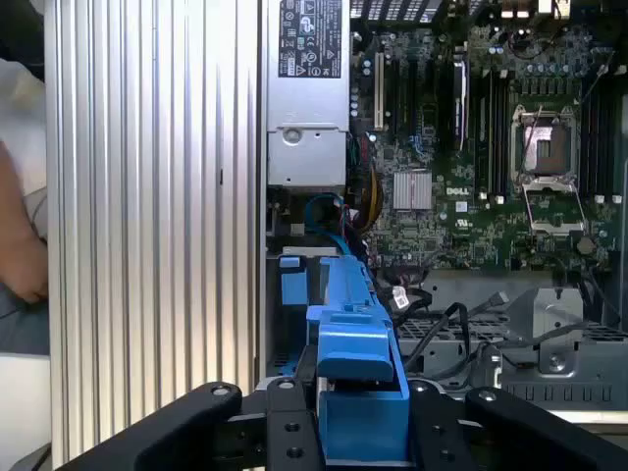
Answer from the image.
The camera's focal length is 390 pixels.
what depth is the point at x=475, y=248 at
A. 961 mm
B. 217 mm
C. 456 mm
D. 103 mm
C. 456 mm
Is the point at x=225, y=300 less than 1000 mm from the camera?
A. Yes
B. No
A. Yes
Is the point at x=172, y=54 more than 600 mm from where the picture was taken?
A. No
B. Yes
A. No
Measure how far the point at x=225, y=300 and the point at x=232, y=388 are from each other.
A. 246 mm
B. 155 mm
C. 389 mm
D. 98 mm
C. 389 mm
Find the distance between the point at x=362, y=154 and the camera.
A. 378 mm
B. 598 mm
A. 378 mm
